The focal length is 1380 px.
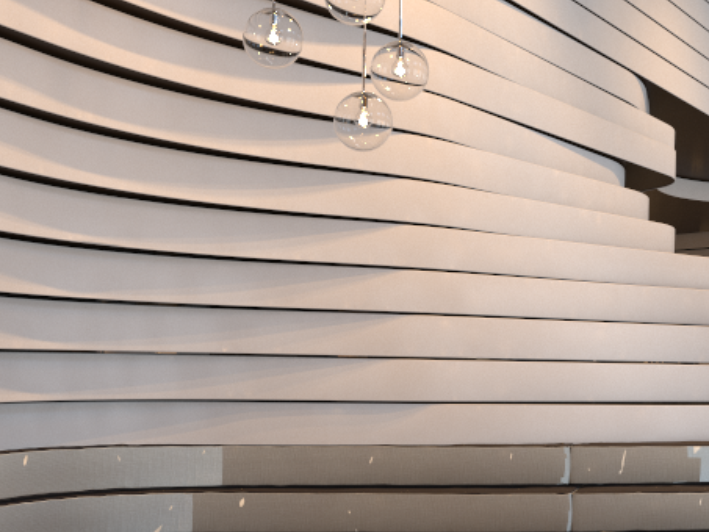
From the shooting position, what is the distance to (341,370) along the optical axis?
217 inches

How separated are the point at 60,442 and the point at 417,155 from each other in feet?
5.86

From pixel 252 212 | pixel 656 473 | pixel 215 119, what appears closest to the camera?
pixel 215 119

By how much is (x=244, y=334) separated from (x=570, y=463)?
4.80 feet

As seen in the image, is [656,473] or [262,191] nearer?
[262,191]

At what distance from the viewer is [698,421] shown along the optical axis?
6035mm

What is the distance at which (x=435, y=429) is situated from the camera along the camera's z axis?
5.60 m

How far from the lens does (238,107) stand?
5.09 meters

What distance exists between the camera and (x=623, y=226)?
6.74 meters

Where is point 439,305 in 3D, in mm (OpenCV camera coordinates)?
(346, 164, 5635)

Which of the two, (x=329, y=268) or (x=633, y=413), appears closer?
(x=329, y=268)

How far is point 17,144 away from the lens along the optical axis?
430cm

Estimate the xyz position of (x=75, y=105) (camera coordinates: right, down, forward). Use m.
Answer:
(-0.86, -0.49, 4.45)

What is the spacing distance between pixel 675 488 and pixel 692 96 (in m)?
3.75

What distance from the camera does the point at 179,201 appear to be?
5086 millimetres

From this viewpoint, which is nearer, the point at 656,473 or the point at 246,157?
the point at 246,157

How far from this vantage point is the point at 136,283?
16.5 feet

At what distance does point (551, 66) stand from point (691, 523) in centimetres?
238

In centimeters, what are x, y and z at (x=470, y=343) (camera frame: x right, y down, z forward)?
(48, 32, 569)

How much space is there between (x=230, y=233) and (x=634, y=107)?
3456 millimetres

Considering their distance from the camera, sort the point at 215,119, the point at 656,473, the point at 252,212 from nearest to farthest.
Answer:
the point at 215,119 → the point at 252,212 → the point at 656,473

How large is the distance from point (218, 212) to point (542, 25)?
2257 mm

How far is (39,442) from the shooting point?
504cm
